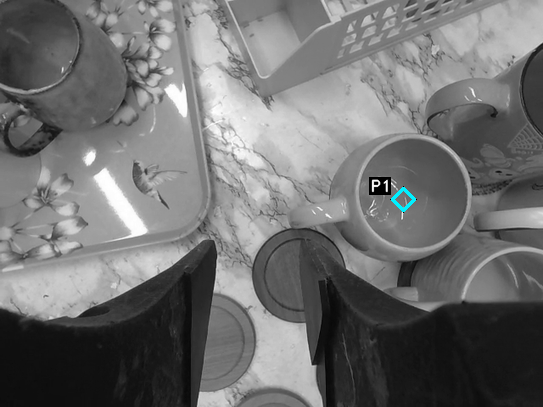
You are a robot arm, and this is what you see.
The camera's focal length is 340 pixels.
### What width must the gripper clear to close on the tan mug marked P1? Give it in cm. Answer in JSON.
{"answer_cm": 10.1}

